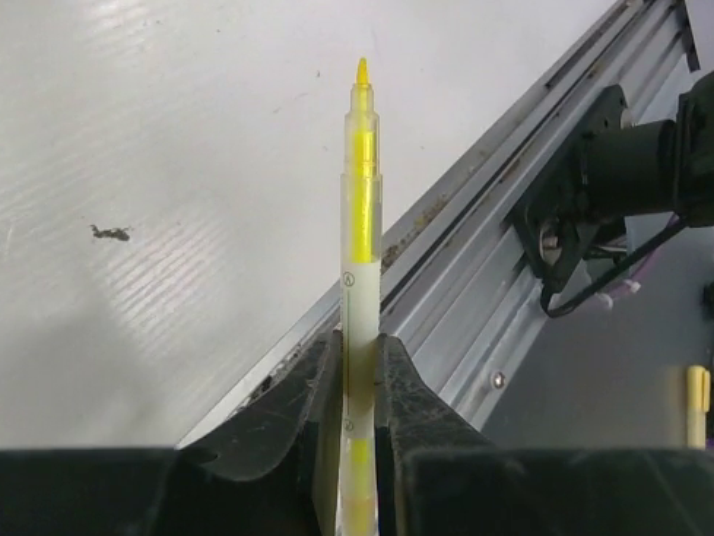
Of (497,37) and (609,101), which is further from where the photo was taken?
(609,101)

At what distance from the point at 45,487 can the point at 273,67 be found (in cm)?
22.2

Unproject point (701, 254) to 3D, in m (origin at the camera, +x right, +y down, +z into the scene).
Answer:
(0.383, -0.015, 0.615)

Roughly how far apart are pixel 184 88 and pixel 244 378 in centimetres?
10.9

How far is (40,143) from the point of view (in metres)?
0.175

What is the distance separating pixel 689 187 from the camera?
1.093 feet

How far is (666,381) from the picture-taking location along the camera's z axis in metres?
0.525

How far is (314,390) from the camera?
102 mm

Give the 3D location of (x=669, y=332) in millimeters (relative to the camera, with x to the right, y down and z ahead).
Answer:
(301, 62, 533)

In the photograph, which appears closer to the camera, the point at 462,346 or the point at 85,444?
the point at 85,444

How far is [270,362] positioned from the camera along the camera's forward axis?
8.94 inches

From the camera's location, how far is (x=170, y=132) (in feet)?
0.666

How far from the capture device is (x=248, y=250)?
223 millimetres

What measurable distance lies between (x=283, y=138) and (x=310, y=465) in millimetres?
185

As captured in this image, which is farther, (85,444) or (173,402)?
(173,402)

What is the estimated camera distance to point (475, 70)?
33.3cm

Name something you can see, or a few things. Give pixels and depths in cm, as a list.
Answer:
- uncapped yellow pen (361, 187): 13.3 cm

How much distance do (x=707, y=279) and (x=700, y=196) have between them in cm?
35.5
